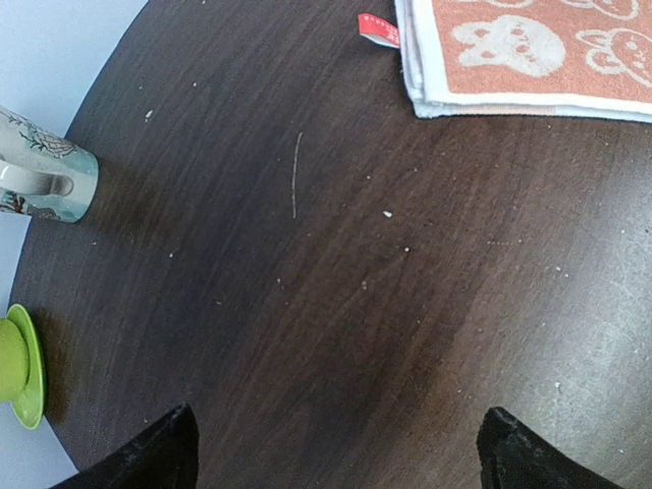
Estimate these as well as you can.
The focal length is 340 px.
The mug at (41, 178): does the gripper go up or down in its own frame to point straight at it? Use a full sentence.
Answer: For pointing at the mug at (41, 178), the required vertical shift in the tool frame is up.
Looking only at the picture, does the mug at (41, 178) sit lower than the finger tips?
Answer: No.
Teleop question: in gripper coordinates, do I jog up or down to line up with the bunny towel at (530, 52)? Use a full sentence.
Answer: In gripper coordinates, the vertical direction toward the bunny towel at (530, 52) is up.
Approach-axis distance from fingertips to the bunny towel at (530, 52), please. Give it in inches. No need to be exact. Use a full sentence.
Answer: The approach-axis offset between the TCP and the bunny towel at (530, 52) is 5 in.
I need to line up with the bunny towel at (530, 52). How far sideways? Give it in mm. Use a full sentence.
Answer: The off-center distance of the bunny towel at (530, 52) from the gripper centerline is 109 mm right.
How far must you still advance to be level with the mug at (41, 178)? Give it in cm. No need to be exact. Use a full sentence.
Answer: Only counting the approach direction, the mug at (41, 178) is forward of the fingertip plane by 15 cm.
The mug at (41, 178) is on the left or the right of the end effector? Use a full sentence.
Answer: Aligning the TCP with the mug at (41, 178) requires a shift to the left.
